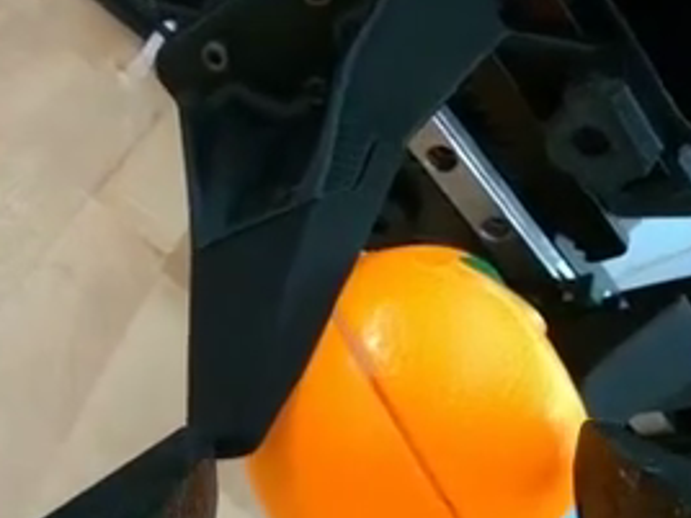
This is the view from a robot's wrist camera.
Given pixel x=344, y=364 and pixel x=251, y=16, return the one closer to the camera.
1. pixel x=344, y=364
2. pixel x=251, y=16
Answer: 1
the depth at pixel x=346, y=70?
1. 5.1 inches
2. 2.5 inches
Answer: 1
What's the range from the camera to pixel x=176, y=202?
1. 17.5 inches
2. 37.7 inches
Answer: 1
At what distance from the camera does pixel x=302, y=359 appear?
1. 4.7 inches
2. 9.1 inches
Answer: 1
I'd like to know the distance between pixel x=176, y=202 and pixel x=344, y=364.
1. 13.5 inches
2. 6.7 inches
Answer: 1
In three-dimensional space, how far apart are pixel x=346, y=70 and pixel x=251, y=16?
1. 2.4 inches
2. 1.6 inches
3. 3.7 inches
4. 1.0 inches
Answer: 4
So how far away from us is pixel x=264, y=400 in this picture?
1. 4.6 inches
2. 8.7 inches
Answer: 1
quick q: pixel x=318, y=225 under 8.2 inches from the cam?
1. Yes
2. No
Answer: 1
